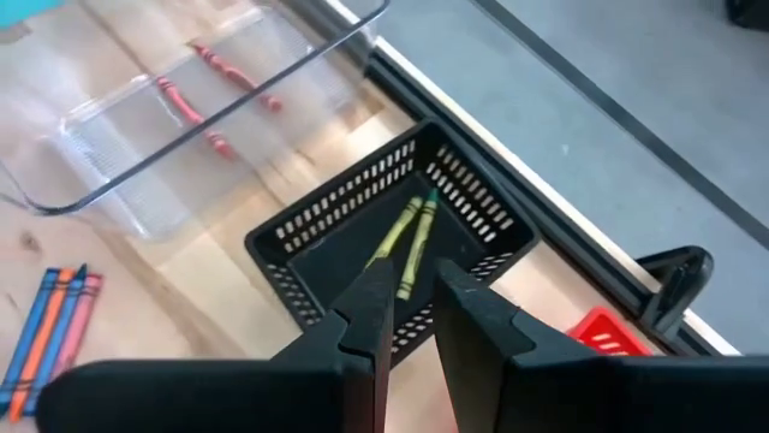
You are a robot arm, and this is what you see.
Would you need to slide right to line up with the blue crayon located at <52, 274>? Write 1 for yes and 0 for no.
0
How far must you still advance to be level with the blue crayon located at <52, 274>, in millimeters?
133 mm
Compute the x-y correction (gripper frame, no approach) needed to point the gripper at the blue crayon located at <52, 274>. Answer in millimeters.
left by 232 mm / down by 73 mm
